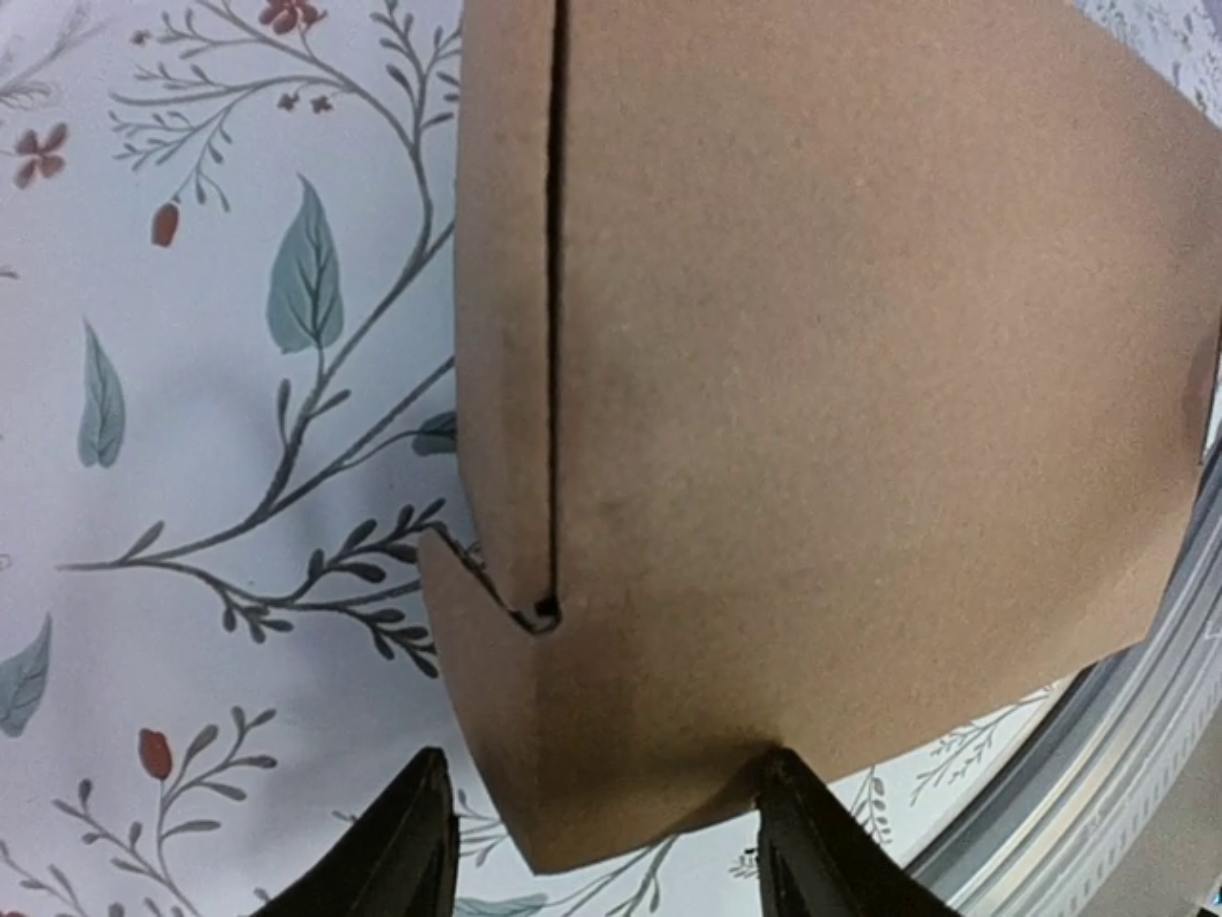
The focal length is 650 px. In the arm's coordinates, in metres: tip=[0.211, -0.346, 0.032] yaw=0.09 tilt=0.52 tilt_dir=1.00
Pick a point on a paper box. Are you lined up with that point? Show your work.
Paper box: pixel (842, 285)
Going straight down, the gripper lands at: (607, 785)
Gap right in the image ≈ 0.019 m
Gap up in the image ≈ 0.072 m
Image right, in the arm's axes = (cos(yaw), sin(yaw)) = (cos(0.09), sin(0.09)) = (0.996, 0.090)
Image up, in the arm's axes = (-sin(yaw), cos(yaw)) = (-0.090, 0.996)
Move = gap right × image right + gap up × image up = 0.019 × (0.996, 0.090) + 0.072 × (-0.090, 0.996) = (0.012, 0.073) m
New position = tip + move = (0.211, -0.346) + (0.012, 0.073) = (0.223, -0.273) m
Distance to move = √(0.012² + 0.073²) = 0.074 m
Lined up (within 0.02 m)? 0.074 ≥ 0.02, so no
